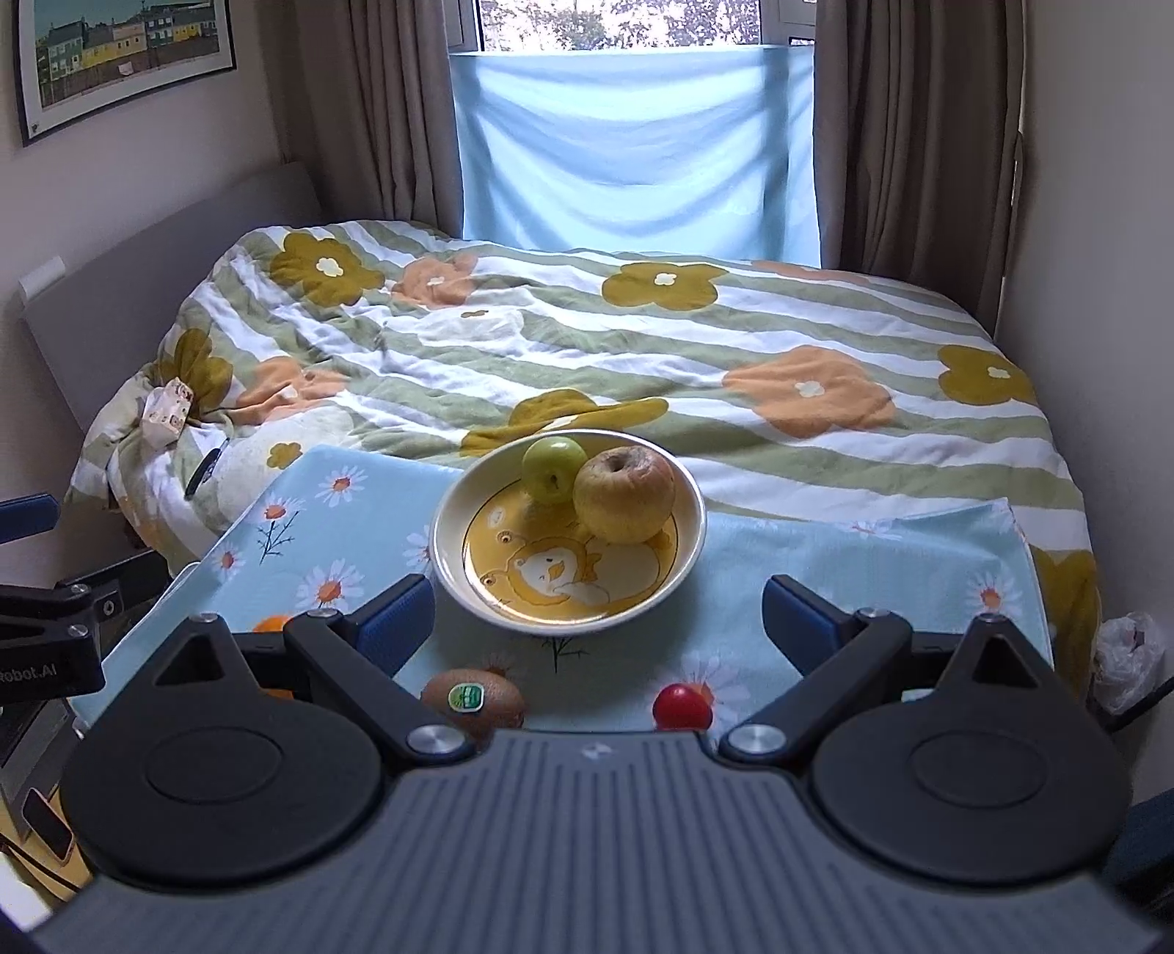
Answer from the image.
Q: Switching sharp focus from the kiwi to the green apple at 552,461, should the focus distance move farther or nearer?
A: farther
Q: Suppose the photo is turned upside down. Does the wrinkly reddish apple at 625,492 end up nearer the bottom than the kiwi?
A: yes
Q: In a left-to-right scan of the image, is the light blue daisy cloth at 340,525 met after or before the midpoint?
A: before
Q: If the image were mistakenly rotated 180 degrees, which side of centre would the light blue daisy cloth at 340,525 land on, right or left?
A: right
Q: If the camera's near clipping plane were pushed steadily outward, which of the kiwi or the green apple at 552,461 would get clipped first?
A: the kiwi
